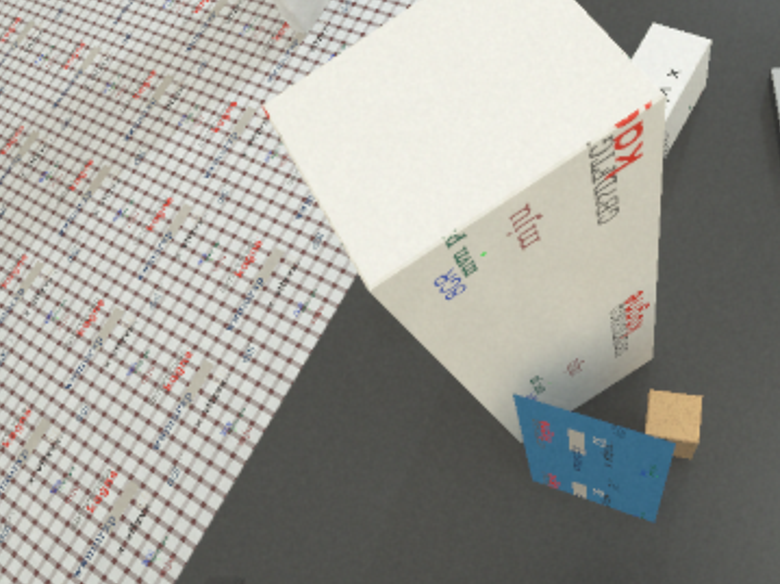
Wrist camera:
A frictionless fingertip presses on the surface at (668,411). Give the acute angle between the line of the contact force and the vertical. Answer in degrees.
0

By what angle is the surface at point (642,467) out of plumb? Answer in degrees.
12

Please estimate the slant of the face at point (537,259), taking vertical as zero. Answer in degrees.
0

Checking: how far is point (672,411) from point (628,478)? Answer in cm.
3.7

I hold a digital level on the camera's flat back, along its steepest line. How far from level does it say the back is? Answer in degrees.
28

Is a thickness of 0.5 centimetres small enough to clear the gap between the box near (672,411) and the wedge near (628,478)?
yes

